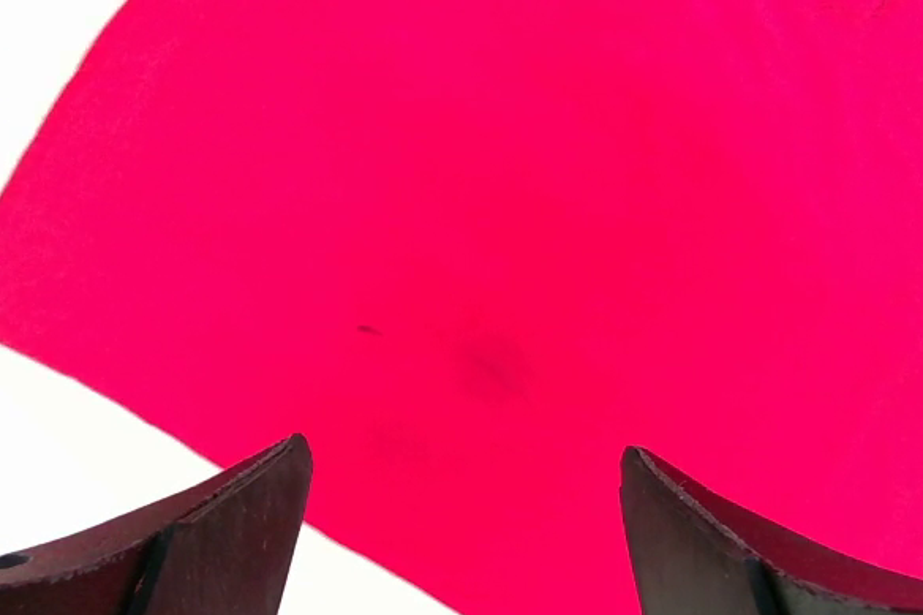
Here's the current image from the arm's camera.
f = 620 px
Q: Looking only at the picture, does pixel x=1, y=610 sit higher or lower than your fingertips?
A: lower
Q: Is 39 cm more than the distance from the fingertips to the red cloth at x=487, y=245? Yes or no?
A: yes
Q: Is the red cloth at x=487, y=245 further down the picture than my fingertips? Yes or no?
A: no
